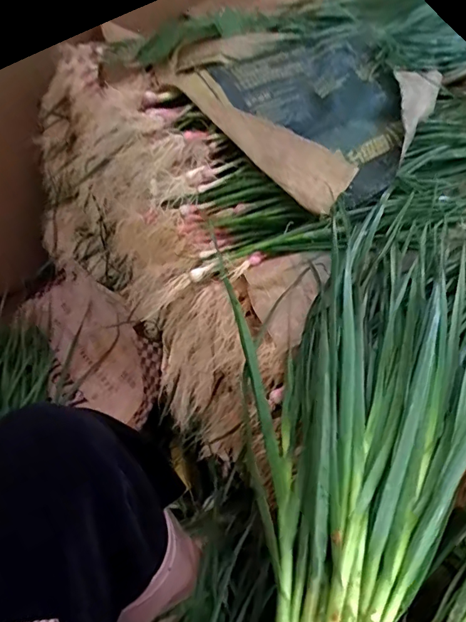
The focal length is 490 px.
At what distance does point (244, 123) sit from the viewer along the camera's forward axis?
2.187ft

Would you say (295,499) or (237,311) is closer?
(295,499)

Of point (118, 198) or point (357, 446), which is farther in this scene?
point (118, 198)

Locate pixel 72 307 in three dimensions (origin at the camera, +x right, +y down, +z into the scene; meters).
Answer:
(-0.350, -0.008, 1.064)

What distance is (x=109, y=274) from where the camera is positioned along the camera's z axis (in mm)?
964

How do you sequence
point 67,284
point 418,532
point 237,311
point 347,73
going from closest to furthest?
point 418,532, point 237,311, point 347,73, point 67,284

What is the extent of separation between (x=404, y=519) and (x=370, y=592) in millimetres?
61

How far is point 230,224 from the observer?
667 millimetres

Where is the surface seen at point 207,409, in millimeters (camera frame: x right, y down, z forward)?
(-38, 145, 724)

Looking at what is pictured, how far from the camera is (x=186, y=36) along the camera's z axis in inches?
28.62

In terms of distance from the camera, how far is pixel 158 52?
752mm

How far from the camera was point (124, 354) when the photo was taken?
93.6 cm

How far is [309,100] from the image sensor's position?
68.2 centimetres

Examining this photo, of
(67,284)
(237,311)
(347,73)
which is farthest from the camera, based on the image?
(67,284)

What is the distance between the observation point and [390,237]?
2.077 feet

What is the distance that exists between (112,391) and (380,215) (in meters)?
0.547

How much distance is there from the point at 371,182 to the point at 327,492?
44.8cm

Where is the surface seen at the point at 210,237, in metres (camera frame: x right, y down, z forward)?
(-0.032, -0.102, 0.678)

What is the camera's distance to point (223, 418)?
2.338 ft

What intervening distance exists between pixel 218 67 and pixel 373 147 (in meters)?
0.249

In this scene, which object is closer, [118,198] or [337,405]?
[337,405]

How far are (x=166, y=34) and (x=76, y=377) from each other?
2.043ft

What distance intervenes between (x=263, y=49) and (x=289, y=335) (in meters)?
0.476
